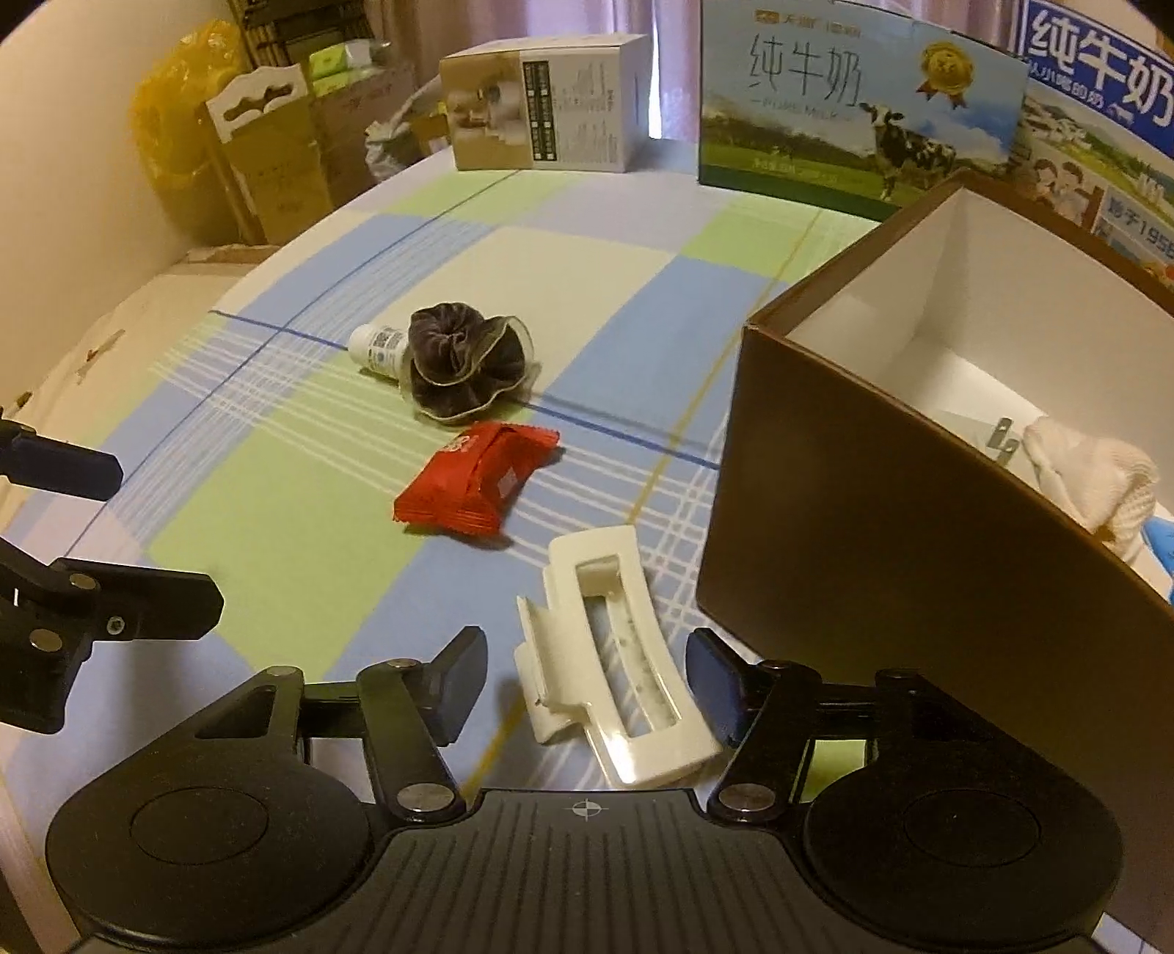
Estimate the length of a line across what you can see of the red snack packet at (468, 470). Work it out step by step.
Physical span ≈ 3.6 cm
Opposite edges: (439, 450), (511, 500)
Apparent span = sqrt((511 - 439)^2 + (500 - 450)^2) = 88 px
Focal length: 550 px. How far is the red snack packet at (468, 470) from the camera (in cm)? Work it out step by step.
Depth = focal length * physical span / apparent span = 550 * 3.6 / 88 = 22.5 cm
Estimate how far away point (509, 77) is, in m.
0.390
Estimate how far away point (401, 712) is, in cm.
7.8
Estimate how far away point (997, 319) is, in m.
0.238
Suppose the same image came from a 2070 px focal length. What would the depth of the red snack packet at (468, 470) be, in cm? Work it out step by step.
Depth = focal length * physical span / apparent span = 2070 * 3.6 / 88 = 84.7 cm
